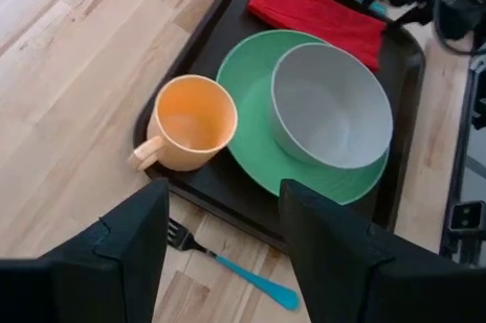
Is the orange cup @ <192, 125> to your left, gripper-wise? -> yes
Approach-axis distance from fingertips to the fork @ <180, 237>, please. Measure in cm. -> 22.4 centimetres from the fingertips.
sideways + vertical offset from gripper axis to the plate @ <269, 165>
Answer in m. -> The alignment correction needed for the plate @ <269, 165> in the gripper frame is 0.082 metres to the right and 0.130 metres down.
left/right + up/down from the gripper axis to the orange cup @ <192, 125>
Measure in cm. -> To line the gripper up with the orange cup @ <192, 125> in its own frame, it should move 1.8 centimetres to the left and 7.5 centimetres down.
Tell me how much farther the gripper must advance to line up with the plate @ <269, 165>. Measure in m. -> The plate @ <269, 165>: 0.308 metres.
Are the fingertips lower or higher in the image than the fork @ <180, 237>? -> The fingertips are higher in the image.
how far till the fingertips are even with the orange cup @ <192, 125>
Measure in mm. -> Estimated 305 millimetres.
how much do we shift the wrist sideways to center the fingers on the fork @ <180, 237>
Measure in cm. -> 3.1 centimetres to the left or so.
